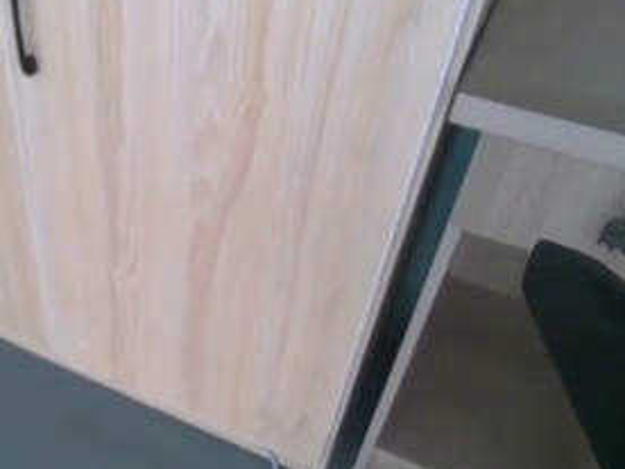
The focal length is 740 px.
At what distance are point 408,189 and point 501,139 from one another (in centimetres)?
9.0

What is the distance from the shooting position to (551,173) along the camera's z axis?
68.3cm

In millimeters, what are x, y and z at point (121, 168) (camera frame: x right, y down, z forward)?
(-211, -71, 806)

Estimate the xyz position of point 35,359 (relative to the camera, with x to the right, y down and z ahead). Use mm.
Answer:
(-460, 208, 1169)

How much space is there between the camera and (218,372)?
0.974m

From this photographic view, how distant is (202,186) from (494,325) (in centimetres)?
62.2

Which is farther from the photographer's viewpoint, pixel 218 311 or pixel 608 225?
pixel 218 311

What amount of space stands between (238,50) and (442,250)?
28.3 centimetres

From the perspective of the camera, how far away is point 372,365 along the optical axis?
107.0 centimetres

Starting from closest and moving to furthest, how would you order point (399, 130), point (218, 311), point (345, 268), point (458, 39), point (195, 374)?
1. point (458, 39)
2. point (399, 130)
3. point (345, 268)
4. point (218, 311)
5. point (195, 374)

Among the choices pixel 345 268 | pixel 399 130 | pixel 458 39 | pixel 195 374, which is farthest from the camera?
pixel 195 374

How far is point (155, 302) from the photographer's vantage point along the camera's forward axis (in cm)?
92.8

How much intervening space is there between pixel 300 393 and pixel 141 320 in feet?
0.744

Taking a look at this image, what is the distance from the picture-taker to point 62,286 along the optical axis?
3.177 ft

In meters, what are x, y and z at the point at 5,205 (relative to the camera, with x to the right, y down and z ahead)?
(-0.388, -0.038, 0.900)

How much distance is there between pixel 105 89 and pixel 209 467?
0.616 m

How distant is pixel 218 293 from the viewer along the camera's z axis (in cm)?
88.0

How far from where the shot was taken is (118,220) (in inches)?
33.76

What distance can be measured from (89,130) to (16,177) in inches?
5.84

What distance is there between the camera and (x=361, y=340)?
2.819 ft

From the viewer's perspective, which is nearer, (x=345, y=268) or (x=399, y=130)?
(x=399, y=130)

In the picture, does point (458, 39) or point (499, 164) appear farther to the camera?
point (499, 164)

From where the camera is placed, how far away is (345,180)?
2.408 feet
